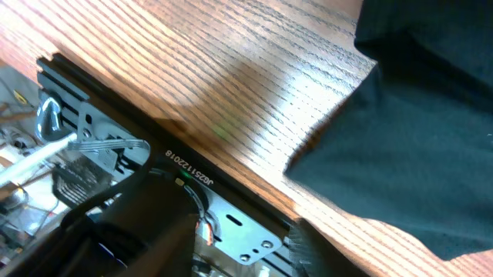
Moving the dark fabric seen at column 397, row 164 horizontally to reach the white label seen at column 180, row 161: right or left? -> left
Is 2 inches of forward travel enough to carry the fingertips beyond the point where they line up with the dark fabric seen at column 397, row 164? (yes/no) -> no
